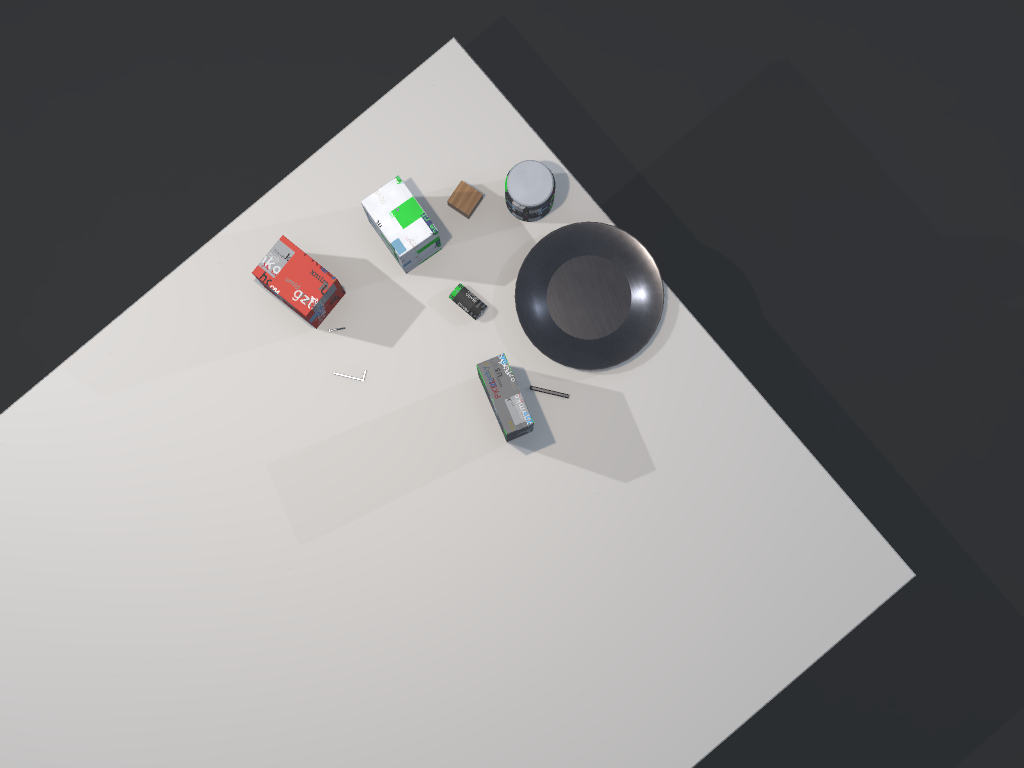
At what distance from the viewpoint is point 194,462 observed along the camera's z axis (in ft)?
10.119

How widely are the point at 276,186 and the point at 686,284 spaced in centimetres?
99.8

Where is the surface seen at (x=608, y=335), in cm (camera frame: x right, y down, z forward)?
(13.6, -6.8, 309.4)

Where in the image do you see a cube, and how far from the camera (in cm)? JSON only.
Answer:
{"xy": [465, 199], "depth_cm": 307.8}

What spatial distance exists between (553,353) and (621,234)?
7.60 inches

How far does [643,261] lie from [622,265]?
0.031 m

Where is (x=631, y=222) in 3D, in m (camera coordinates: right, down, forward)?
(0.211, -0.285, 3.884)

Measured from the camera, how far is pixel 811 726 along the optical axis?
150.03 inches

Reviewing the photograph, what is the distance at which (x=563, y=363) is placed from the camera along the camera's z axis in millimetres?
3072

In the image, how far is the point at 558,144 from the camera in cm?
389.5

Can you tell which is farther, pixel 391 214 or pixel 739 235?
pixel 739 235

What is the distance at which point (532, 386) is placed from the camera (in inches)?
121.60

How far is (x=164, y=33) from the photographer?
3913 millimetres

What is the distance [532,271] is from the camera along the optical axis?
3.090m

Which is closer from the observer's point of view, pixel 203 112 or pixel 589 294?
pixel 589 294

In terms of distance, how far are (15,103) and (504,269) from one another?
1.226 m

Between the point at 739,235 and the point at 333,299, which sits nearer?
the point at 333,299

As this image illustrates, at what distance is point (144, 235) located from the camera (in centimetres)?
388.3
